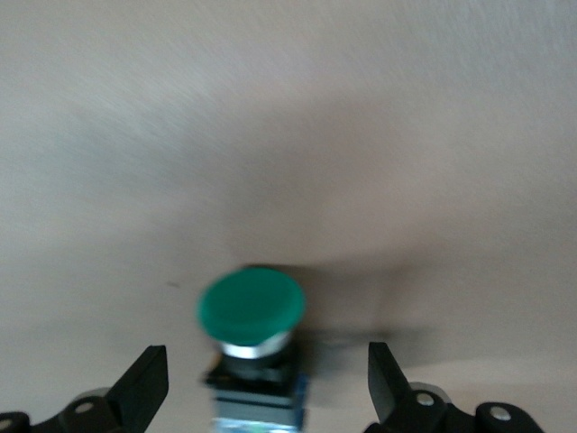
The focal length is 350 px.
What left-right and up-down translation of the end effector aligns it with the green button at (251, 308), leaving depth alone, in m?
0.003 m left and 0.036 m up
